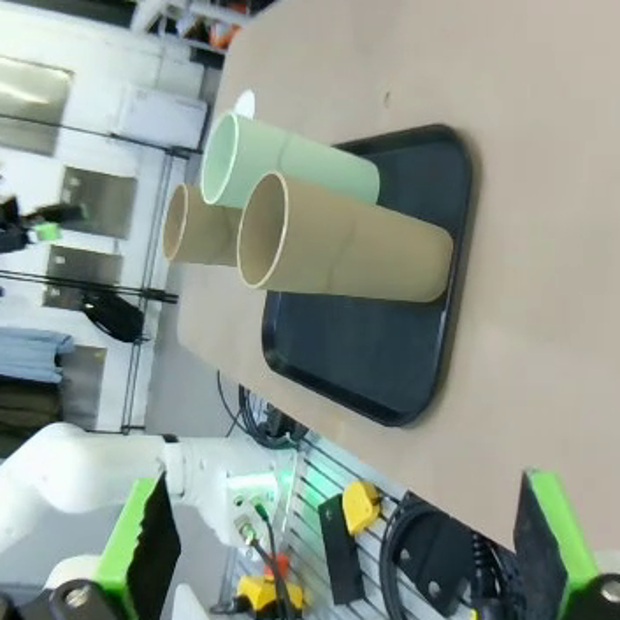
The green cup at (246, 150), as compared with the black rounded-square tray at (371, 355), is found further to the left in the image.
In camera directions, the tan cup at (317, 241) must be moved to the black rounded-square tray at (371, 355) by 5cm to the right, 9cm down and 17cm forward.
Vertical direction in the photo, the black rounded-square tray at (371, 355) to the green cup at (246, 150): up.
